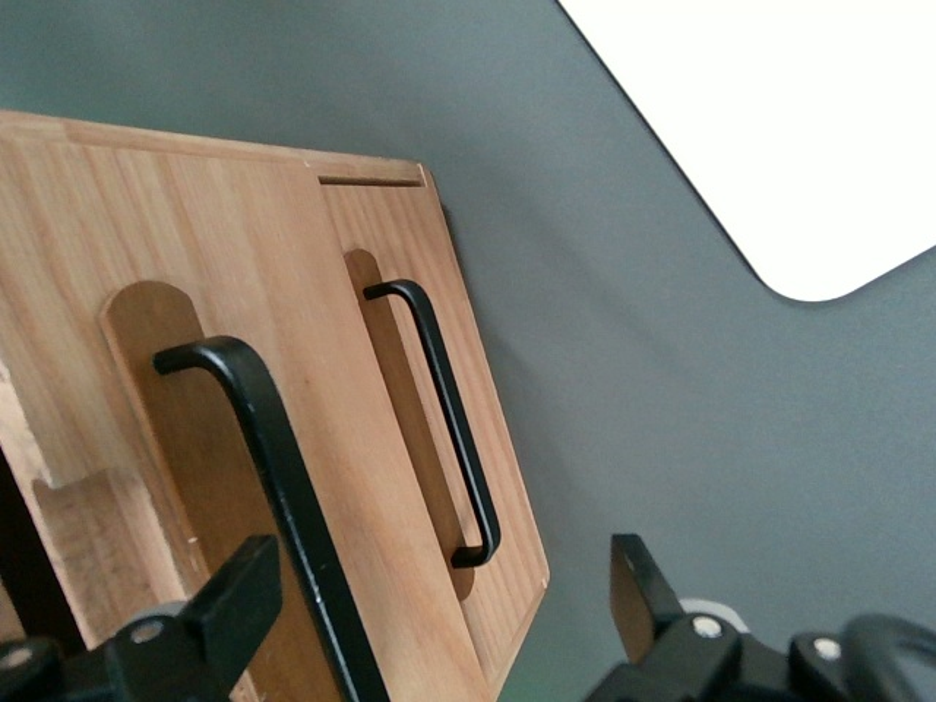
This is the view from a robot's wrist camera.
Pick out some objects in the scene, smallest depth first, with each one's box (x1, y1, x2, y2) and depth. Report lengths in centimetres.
1. wooden cabinet: [0, 113, 548, 702]; 16.7 cm
2. white panel: [562, 0, 936, 301]; 32.1 cm

